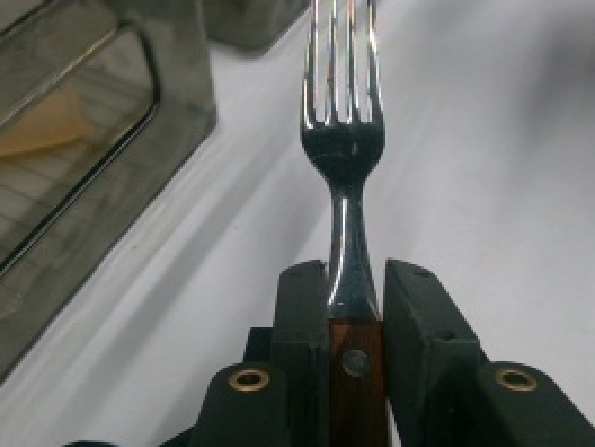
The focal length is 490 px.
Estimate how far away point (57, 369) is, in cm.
14.3
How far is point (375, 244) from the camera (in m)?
0.17
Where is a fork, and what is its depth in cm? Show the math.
Pixel: (343, 138)
Edge pixels: (309, 160), (377, 160)
Apparent span = 377 - 309 = 68 px
Real span: about 1.7 cm
Depth = focal length * real span / apparent span = 490 * 1.7 / 68 = 12.2 cm
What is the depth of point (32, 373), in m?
0.14
